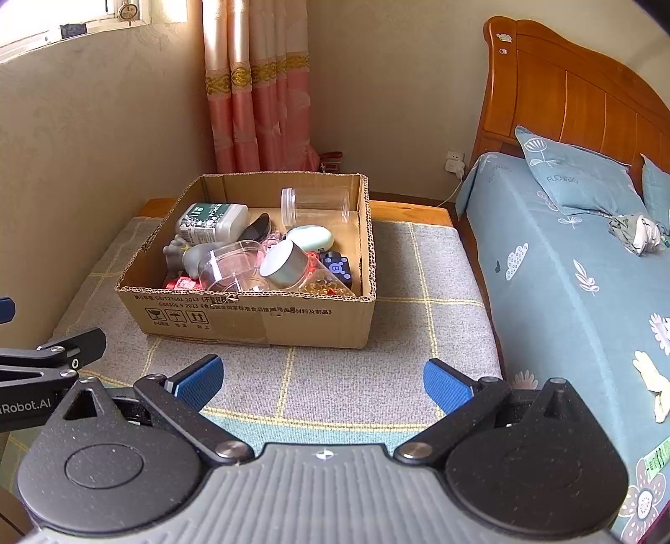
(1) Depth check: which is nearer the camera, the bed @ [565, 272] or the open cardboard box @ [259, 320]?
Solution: open cardboard box
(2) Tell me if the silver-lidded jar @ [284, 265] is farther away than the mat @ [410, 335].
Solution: nope
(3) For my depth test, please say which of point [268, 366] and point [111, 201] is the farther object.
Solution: point [111, 201]
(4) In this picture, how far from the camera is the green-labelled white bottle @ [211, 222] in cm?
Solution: 36.1
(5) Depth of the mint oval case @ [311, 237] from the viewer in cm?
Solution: 36.8
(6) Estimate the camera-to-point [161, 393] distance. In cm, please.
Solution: 7.7
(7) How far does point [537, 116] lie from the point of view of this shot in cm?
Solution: 89.4
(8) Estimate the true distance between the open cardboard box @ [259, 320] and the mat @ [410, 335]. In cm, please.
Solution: 15.9
